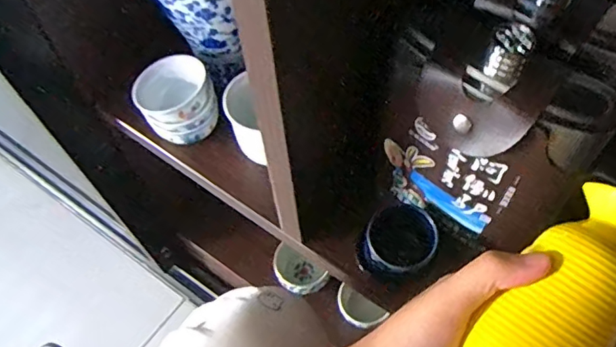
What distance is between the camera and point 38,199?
44.09 inches

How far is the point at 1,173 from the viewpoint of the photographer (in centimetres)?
110.3

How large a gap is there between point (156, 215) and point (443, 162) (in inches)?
20.29

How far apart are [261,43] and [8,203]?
39.70 inches

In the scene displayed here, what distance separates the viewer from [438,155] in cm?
36.7

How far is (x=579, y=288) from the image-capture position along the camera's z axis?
231mm

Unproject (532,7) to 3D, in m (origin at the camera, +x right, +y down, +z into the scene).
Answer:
(0.144, -0.106, 0.337)

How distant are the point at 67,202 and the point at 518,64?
3.496ft

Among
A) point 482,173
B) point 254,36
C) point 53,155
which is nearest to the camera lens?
point 254,36

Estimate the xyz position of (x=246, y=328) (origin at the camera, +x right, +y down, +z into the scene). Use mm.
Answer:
(-39, 102, 349)

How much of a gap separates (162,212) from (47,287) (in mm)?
501

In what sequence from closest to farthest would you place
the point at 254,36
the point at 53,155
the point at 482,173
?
the point at 254,36 → the point at 482,173 → the point at 53,155

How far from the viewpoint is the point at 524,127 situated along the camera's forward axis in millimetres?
291

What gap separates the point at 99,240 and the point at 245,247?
1.514ft

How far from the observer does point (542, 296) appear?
0.777 ft

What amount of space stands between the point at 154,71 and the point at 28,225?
30.17 inches

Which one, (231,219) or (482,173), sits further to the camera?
(231,219)

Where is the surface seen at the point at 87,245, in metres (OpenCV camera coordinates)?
(-0.450, 0.153, 1.155)

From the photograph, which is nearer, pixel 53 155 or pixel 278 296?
pixel 278 296

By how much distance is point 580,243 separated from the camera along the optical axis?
0.807 feet

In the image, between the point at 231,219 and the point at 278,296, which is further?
the point at 231,219

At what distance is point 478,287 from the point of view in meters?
0.242

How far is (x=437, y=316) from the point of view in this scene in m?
0.247
